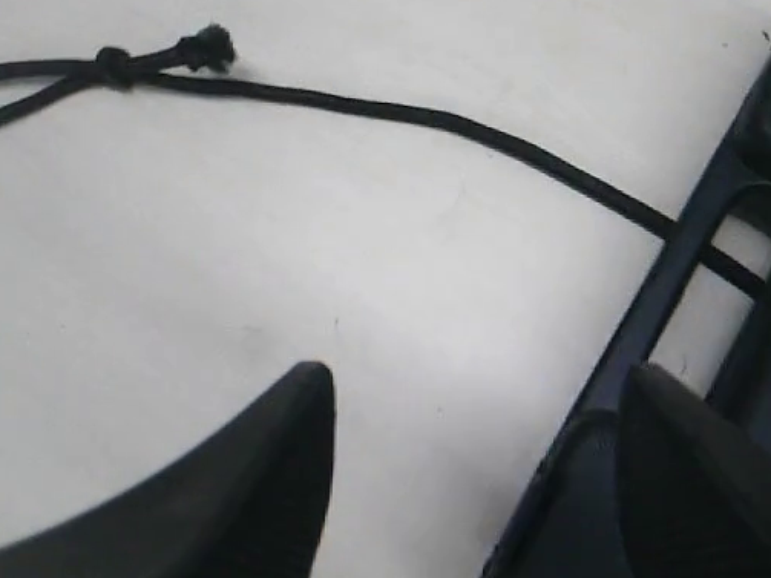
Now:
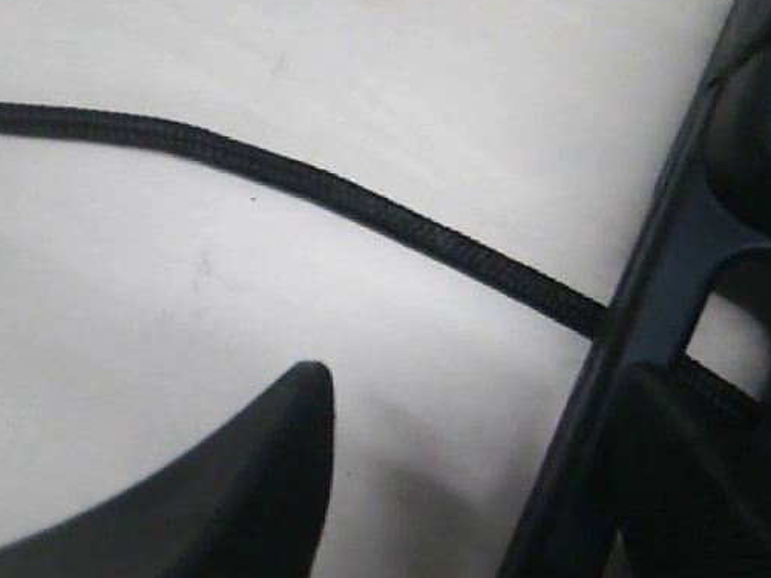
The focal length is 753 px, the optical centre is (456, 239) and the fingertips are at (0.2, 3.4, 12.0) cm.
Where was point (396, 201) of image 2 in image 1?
[565, 161]
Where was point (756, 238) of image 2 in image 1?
[758, 179]
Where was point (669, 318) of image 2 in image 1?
[701, 226]
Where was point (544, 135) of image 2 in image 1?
[652, 128]
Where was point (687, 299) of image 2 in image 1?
[714, 214]
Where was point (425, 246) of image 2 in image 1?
[580, 186]
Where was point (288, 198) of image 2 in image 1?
[509, 158]
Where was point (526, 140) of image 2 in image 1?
[641, 130]
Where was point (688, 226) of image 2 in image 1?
[719, 175]
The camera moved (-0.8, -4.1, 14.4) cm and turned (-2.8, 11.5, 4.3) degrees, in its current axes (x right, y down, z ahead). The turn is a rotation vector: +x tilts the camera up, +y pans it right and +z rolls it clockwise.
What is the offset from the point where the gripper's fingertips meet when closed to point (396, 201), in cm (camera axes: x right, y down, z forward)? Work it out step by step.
Same point in image 1: (565, 161)
Lens distortion: small
Corrected for the turn = (565, 161) rotated by (2.8, -11.5, -4.3) degrees = (406, 122)
Parallax in y = 122 - 201 = -79 px
Pixels from centre = 122 - 239 = -117 px
Depth = (focal length * move down - pixels from centre * move ahead) / parallax = (753 * (-4.1) - (-117) * 14.4) / (-79) = (-3087.3 - (-1684.8)) / (-79) = -1402.5 / (-79) = 17.8 cm
Right of the camera = (x - centre x) * depth / focal length = (396 - 456) * 17.8 / 753 = -1.4 cm
Down from the camera = (y - centre y) * depth / focal length = (201 - 239) * 17.8 / 753 = -0.9 cm
From the fingertips = (right, down, depth) - fingertips = (-1.4, -0.9, 17.8) - (0.2, 3.4, 12.0) = (-1.6, -4.3, 5.8) cm
Between the fingers? no
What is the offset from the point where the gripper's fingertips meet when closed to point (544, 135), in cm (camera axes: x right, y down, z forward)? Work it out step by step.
Same point in image 1: (652, 128)
Lens distortion: too large to triangulate
Estimated depth: about 17.9 cm
Right of the camera = (x - centre x) * depth / focal length = (544 - 456) * 17.9 / 753 = 2.1 cm
Down from the camera = (y - centre y) * depth / focal length = (135 - 239) * 17.9 / 753 = -2.5 cm
From the fingertips = (right, down, depth) - fingertips = (2.1, -2.5, 17.9) - (0.2, 3.4, 12.0) = (1.9, -5.9, 5.9) cm
Between the fingers? no
